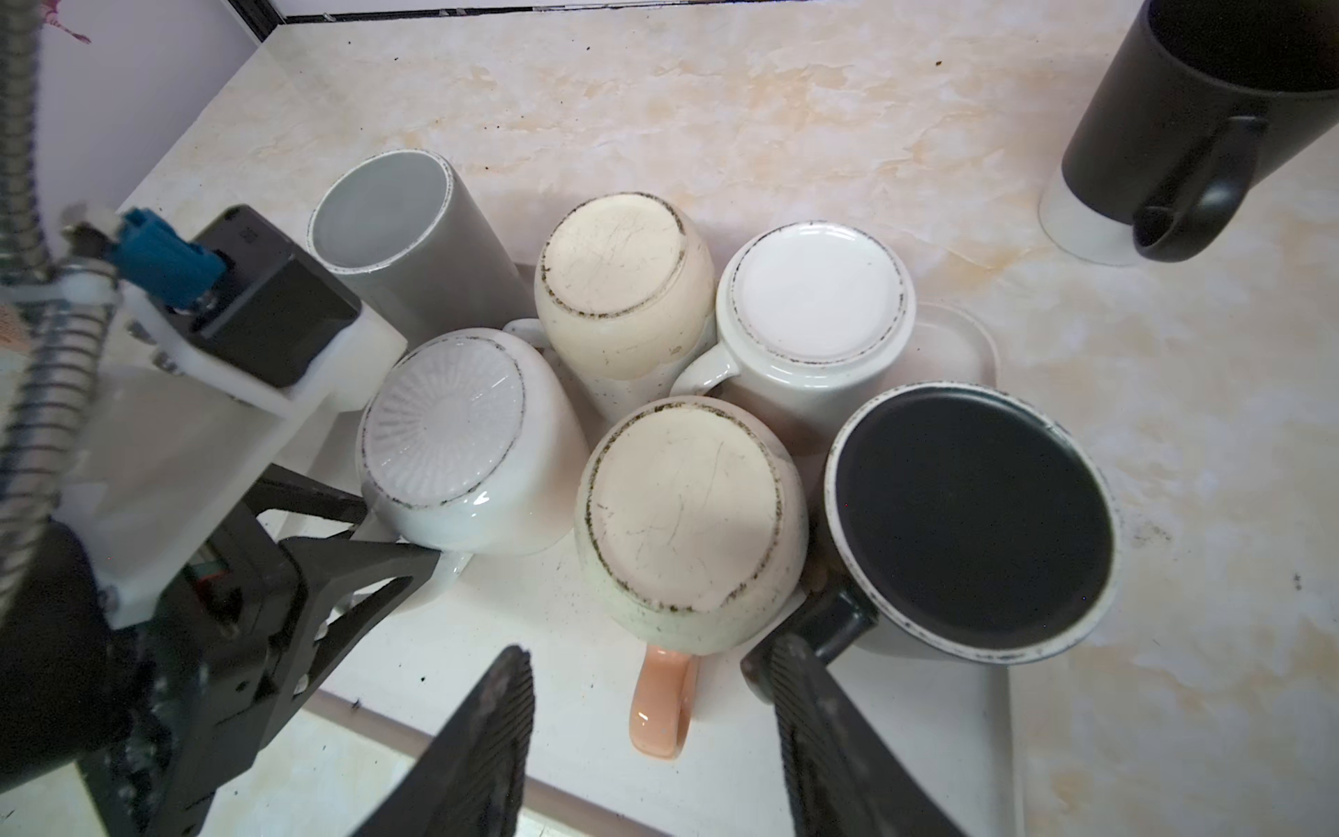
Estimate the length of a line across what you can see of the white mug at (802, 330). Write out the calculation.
Physical size: about 7.6 cm
Edge pixels: (718, 288), (884, 372)
Size in pixels = sqrt((884 - 718)^2 + (372 - 288)^2) = 186 px
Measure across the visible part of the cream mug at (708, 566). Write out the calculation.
Physical size: about 7.2 cm
Edge pixels: (598, 598), (807, 538)
Size in pixels = sqrt((807 - 598)^2 + (598 - 538)^2) = 217 px
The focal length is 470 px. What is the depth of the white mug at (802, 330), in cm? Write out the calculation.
Distance = focal length * physical size / size in pixels = 470 * 7.6 / 186 = 19.2 cm
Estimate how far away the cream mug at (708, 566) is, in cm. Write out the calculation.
Distance = focal length * physical size / size in pixels = 470 * 7.2 / 217 = 15.6 cm
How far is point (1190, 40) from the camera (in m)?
0.23
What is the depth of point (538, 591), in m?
0.25
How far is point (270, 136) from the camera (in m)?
0.49
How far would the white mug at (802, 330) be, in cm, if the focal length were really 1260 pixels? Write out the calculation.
Distance = focal length * physical size / size in pixels = 1260 * 7.6 / 186 = 51.5 cm
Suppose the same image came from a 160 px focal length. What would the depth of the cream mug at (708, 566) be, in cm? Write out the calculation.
Distance = focal length * physical size / size in pixels = 160 * 7.2 / 217 = 5.3 cm
